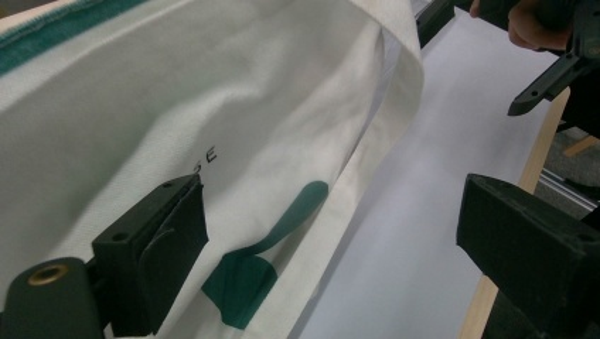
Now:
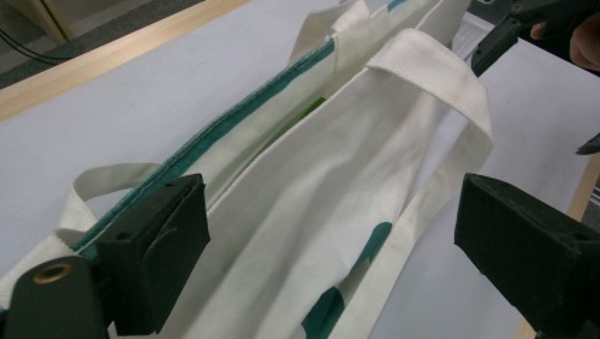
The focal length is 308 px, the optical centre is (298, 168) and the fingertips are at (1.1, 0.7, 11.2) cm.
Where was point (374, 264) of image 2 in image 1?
[310, 232]
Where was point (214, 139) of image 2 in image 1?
[50, 43]
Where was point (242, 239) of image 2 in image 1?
[97, 175]
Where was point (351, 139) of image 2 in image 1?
[258, 67]
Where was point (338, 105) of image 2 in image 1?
[233, 15]
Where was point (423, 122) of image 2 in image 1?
[360, 71]
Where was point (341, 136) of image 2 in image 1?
[243, 61]
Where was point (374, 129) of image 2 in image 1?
[291, 63]
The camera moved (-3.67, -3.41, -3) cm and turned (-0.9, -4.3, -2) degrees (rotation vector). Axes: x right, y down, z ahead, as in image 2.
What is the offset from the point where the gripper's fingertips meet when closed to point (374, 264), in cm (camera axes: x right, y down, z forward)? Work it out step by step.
Same point in image 1: (310, 232)
Lens distortion: small
Corrected for the turn = (310, 232) rotated by (0.9, 4.3, 2) degrees = (331, 228)
Parallax in x = 331 − 374 = -43 px
Pixels from centre = 331 − 298 = 33 px
Depth = (focal length × move right − pixels from centre × move ahead) ÷ parallax = (308 × (-3.67) − 33 × (-3)) ÷ (-43) = (-1130.36 − (-99)) ÷ (-43) = -1031.36 ÷ (-43) = 24.0 cm
Right of the camera = (x − centre x) × depth ÷ focal length = (374 − 298) × 24.0 ÷ 308 = 5.9 cm
Down from the camera = (y − centre y) × depth ÷ focal length = (264 − 168) × 24.0 ÷ 308 = 7.5 cm
Offset = (right, down, depth) − fingertips = (5.9, 7.5, 24.0) − (1.1, 0.7, 11.2) = (4.8, 6.8, 12.8) cm
Between the fingers? no
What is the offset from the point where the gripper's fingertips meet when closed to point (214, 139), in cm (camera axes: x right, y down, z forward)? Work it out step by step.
Same point in image 1: (50, 43)
Lens distortion: small
Corrected for the turn = (50, 43) rotated by (0.9, 4.3, 2) degrees = (89, 36)
Parallax in x = 89 − 214 = -125 px
Pixels from centre = 89 − 298 = -209 px
Depth = (focal length × move right − pixels from centre × move ahead) ÷ parallax = (308 × (-3.67) − (-209) × (-3)) ÷ (-125) = (-1130.36 − 627) ÷ (-125) = -1757.36 ÷ (-125) = 14.1 cm
Right of the camera = (x − centre x) × depth ÷ focal length = (214 − 298) × 14.1 ÷ 308 = -3.8 cm
Down from the camera = (y − centre y) × depth ÷ focal length = (139 − 168) × 14.1 ÷ 308 = -1.3 cm
Offset = (right, down, depth) − fingertips = (-3.8, -1.3, 14.1) − (1.1, 0.7, 11.2) = (-4.9, -2.0, 2.9) cm
Between the fingers? no
